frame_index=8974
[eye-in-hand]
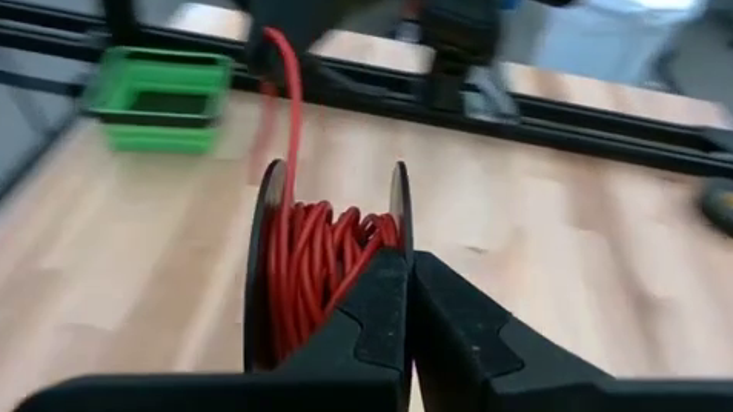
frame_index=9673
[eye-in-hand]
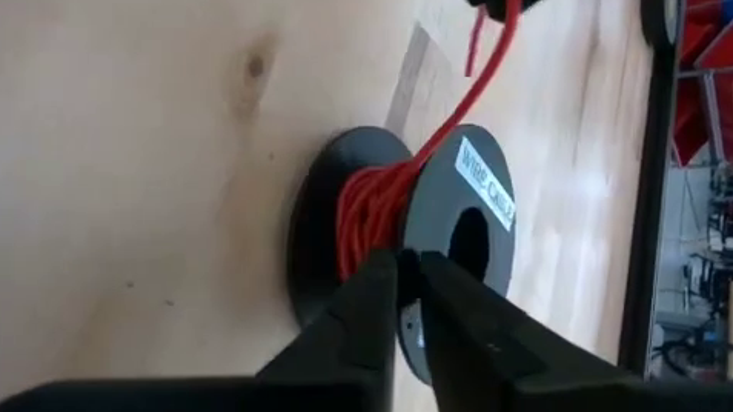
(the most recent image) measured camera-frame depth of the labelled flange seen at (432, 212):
110 mm
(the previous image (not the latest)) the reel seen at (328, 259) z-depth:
122 mm
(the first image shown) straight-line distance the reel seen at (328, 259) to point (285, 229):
14 mm
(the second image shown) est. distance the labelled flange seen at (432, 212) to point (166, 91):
61 mm
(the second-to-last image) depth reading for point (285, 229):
126 mm
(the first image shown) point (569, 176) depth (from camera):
536 mm
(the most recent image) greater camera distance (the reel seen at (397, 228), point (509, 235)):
Point (509, 235)
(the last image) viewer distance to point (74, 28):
84 mm
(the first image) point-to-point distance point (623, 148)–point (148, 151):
507 mm
